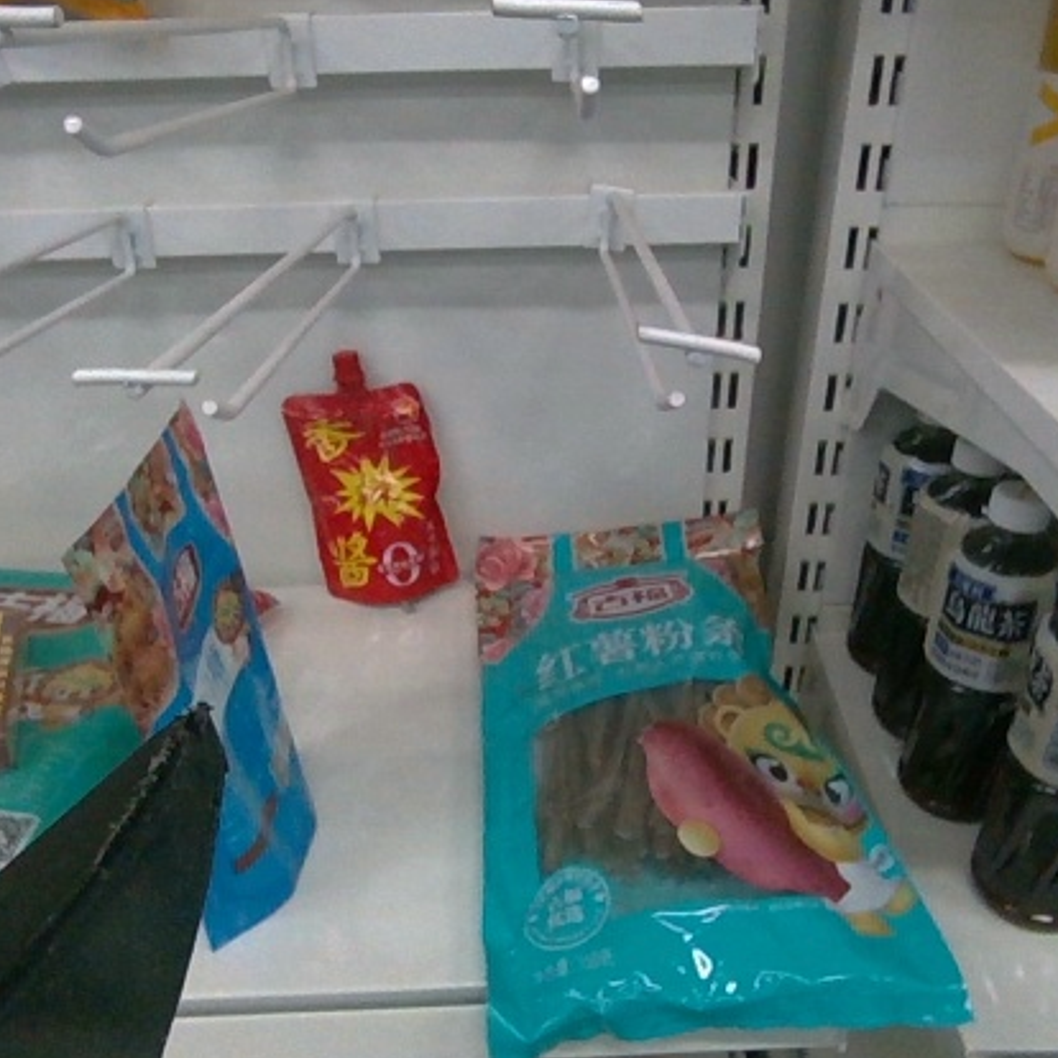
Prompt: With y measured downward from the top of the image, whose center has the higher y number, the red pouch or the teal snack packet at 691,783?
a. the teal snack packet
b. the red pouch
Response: a

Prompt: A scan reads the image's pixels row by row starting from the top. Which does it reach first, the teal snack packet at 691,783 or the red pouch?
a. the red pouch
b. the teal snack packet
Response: a

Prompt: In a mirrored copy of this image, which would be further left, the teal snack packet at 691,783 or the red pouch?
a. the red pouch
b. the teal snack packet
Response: b

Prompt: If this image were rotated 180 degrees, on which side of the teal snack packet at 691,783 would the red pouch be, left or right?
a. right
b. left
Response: a

